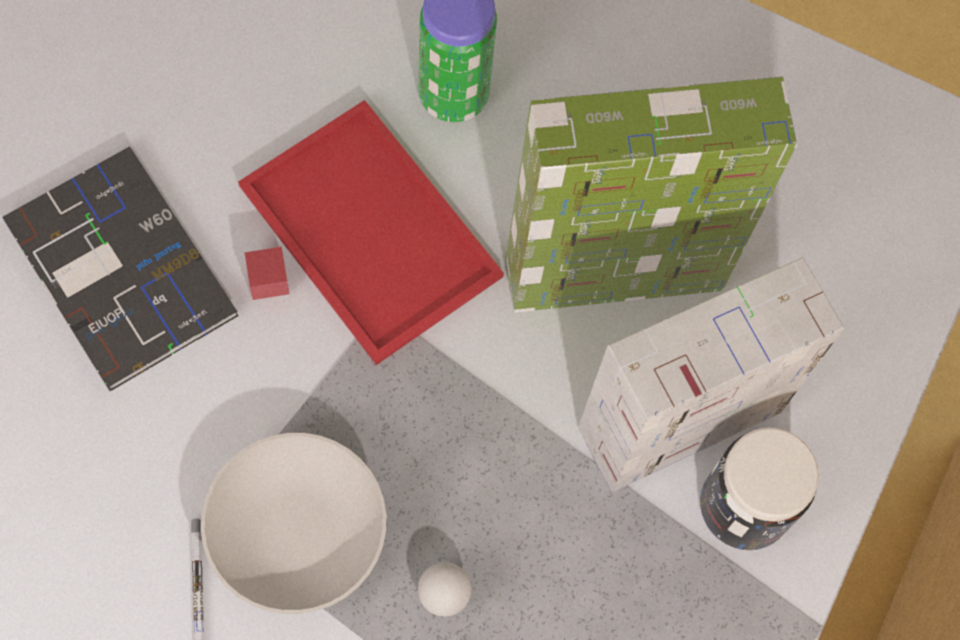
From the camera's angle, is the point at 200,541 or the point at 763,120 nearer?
the point at 763,120

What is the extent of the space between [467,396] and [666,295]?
197 millimetres

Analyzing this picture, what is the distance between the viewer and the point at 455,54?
1.397 metres

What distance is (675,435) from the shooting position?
51.61 inches

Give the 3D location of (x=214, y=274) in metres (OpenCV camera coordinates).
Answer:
(-0.230, -0.039, 1.463)

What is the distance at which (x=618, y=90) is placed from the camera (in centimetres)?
154.0

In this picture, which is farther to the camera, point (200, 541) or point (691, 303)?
point (691, 303)

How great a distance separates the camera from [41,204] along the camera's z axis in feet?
4.804

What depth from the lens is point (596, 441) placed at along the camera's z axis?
4.541ft

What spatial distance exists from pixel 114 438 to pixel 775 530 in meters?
0.547

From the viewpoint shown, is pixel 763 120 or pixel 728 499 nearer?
pixel 763 120

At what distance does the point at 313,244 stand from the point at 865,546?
40.12 inches

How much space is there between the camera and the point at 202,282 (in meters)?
1.447

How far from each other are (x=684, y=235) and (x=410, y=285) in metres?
0.256

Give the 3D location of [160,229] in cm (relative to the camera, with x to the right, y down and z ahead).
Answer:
(-27.6, -7.8, 146.1)

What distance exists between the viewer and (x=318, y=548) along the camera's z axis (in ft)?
4.528

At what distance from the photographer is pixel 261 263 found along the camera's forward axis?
4.704 ft

